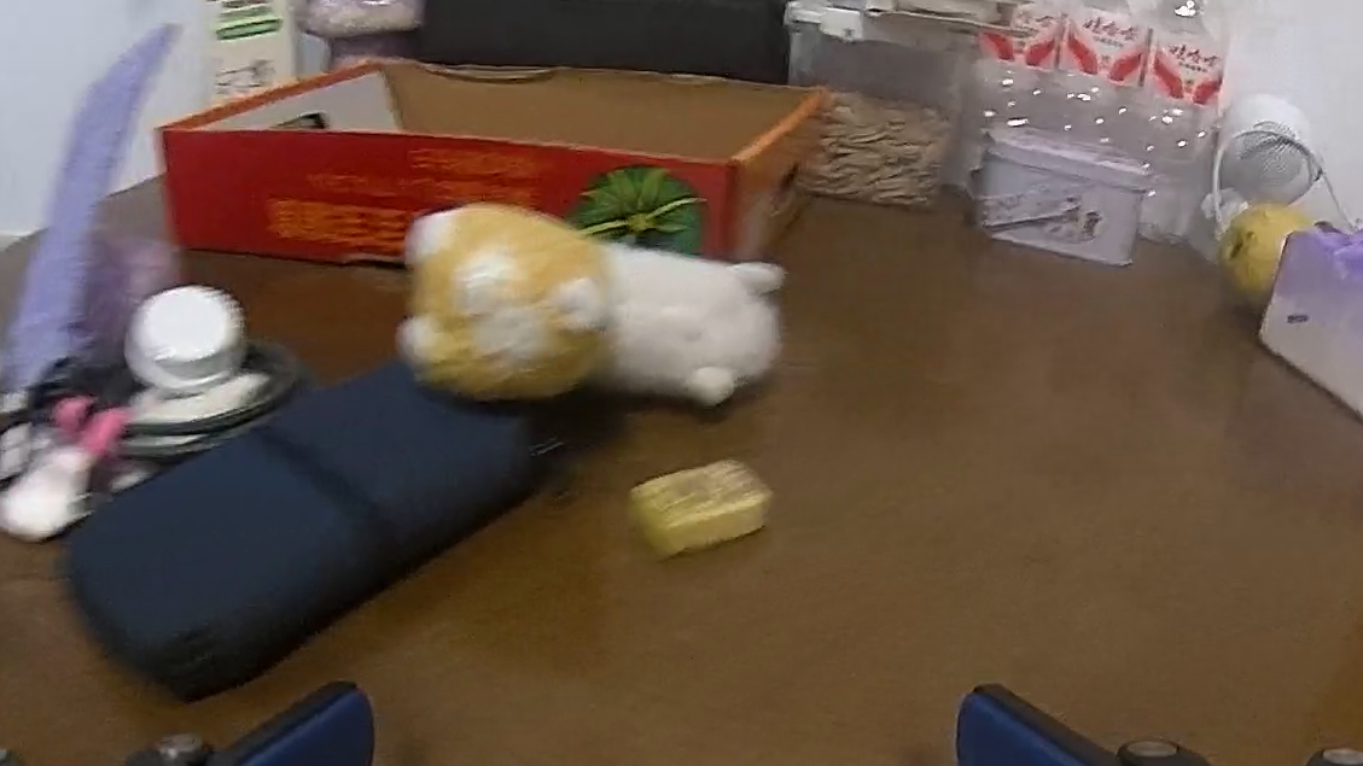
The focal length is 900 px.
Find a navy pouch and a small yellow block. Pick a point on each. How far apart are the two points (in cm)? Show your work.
Navy pouch: at (302, 527), depth ≈ 20.5 cm
Small yellow block: at (704, 506), depth ≈ 24.4 cm
Offset across the image ≈ 9.8 cm
Depth offset = 24.4 - 20.5 = 3.9 cm
Total distance = √(offset across the image² + depth offset²) = √(9.8² + 3.9²) = 10.5 cm
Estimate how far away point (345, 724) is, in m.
0.12
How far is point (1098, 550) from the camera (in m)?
0.25
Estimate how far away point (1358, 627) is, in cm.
22.3
